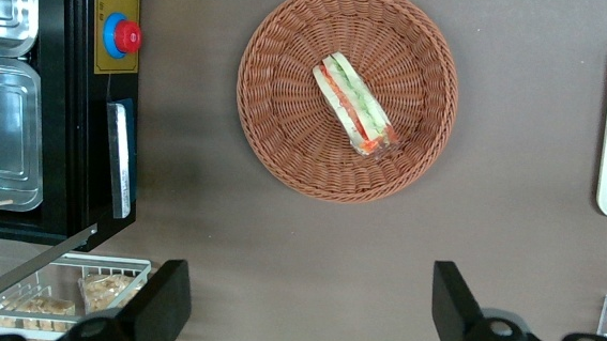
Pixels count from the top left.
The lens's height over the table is 23.7 inches.
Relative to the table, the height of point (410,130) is 0.6 inches.
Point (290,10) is 1.8 inches above the table.
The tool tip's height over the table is 17.9 inches.
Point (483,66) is 0.0 inches above the table.
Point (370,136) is 4.9 inches above the table.
